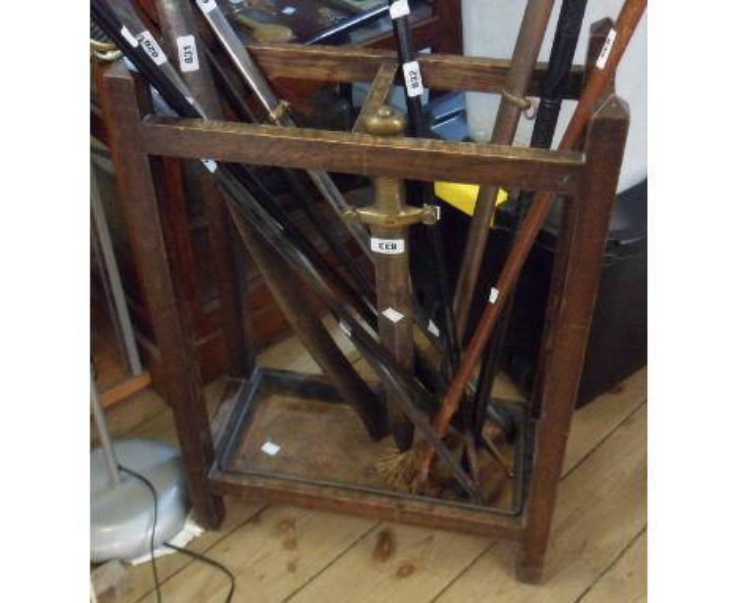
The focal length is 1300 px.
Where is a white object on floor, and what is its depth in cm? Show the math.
Position in the image: (135, 499)
Edge pixels: (108, 559), (161, 442)
Span in the image = sqrt((161 - 108)^2 + (559 - 442)^2) = 128 px
Physical span ≈ 19.1 cm
Depth = focal length * physical span / span in the image = 1300 * 19.1 / 128 = 194.0 cm
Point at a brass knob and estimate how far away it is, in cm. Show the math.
Position in the image: (384, 122)
Edge pixels: (363, 123), (405, 120)
Span in the image = sqrt((405 - 363)^2 + (123 - 120)^2) = 42 px
Physical span ≈ 4.7 cm
Depth = focal length * physical span / span in the image = 1300 * 4.7 / 42 = 145.5 cm
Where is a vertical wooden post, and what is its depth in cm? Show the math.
Position in the image: (569, 322)
Edge pixels: (526, 578), (611, 95)
Span in the image = sqrt((611 - 526)^2 + (578 - 95)^2) = 490 px
Physical span ≈ 58.5 cm
Depth = focal length * physical span / span in the image = 1300 * 58.5 / 490 = 155.2 cm
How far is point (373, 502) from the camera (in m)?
1.82
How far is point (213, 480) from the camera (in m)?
1.86
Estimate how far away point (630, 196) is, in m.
2.02
